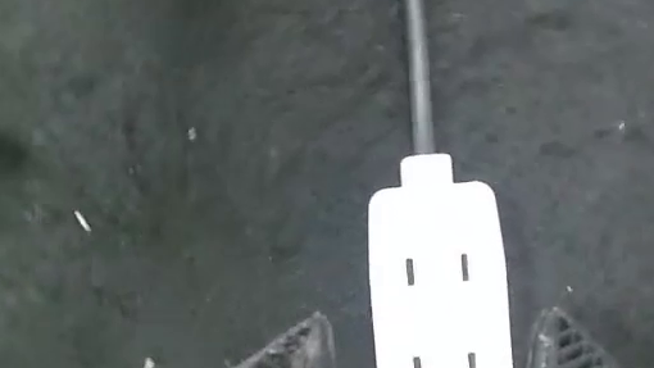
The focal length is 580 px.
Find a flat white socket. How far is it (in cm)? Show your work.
Location: (440, 292)
Opposite edges: (369, 287), (507, 276)
Apparent size = sqrt((507 - 369)**2 + (287 - 276)**2) = 138 px
Actual size ~ 3.0 cm
Distance from the camera = focal length * actual size / apparent size = 580 * 3.0 / 138 = 12.6 cm
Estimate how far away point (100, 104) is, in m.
0.14
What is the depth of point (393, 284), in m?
0.13
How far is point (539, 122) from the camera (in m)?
0.14
